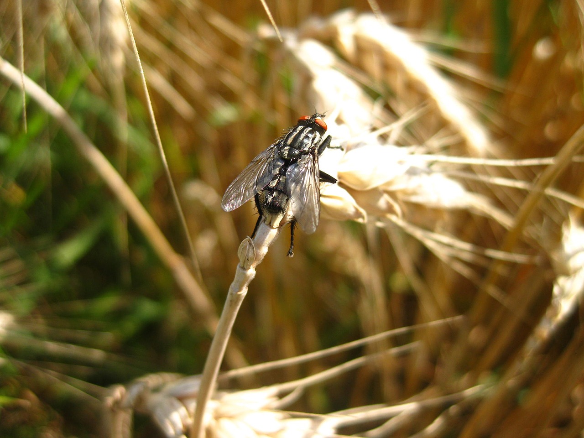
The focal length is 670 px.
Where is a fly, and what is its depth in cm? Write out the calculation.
Position in the image: (285, 179)
Opposite edges: (252, 237), (323, 115)
Apparent span = √((323 - 252)² + (237 - 115)²) = 141 px
Real span ≈ 1.2 cm
Depth = focal length × real span / apparent span = 670 × 1.2 / 141 = 5.7 cm
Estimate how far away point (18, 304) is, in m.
0.080
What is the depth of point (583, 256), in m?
0.065
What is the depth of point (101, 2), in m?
0.076
